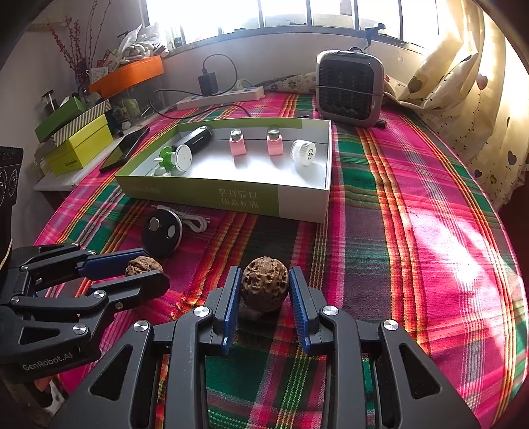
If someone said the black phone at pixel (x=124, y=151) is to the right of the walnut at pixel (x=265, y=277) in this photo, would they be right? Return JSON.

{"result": "no"}

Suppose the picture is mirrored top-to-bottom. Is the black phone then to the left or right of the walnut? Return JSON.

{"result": "left"}

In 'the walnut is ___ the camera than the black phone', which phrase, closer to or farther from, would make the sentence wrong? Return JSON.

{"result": "farther from"}

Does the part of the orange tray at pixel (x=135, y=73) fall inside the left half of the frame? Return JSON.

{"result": "yes"}

